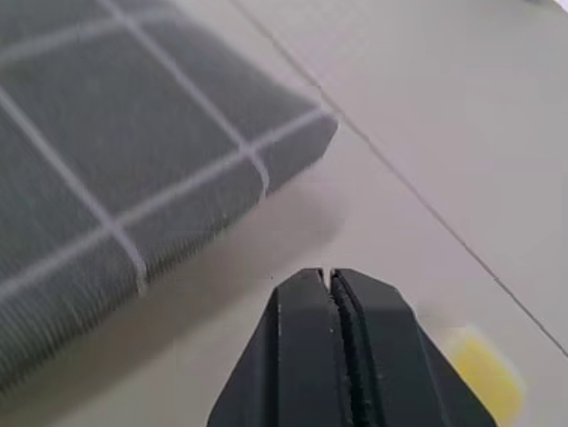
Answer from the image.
Measured from the camera, the closer of pixel (318, 56) and pixel (445, 248) is pixel (445, 248).
The camera is separated from pixel (256, 266) by 0.15 m.
Pixel (119, 139) appears at a camera distance of 0.14 m.
Of pixel (384, 403) and pixel (460, 267), the one sitting further away is pixel (460, 267).
From the lens, pixel (487, 426) is about 0.06 m away.
Pixel (256, 266) and pixel (487, 426) are 0.09 m apart.
